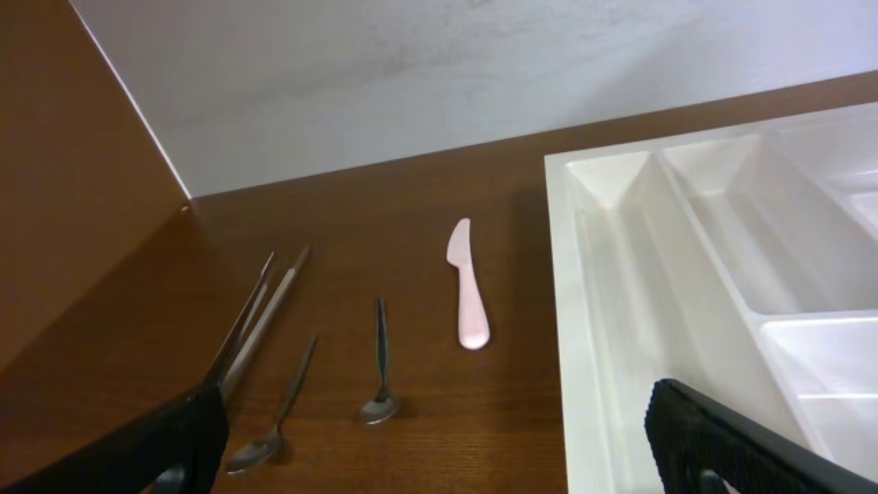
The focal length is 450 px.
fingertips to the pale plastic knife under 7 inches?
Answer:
No
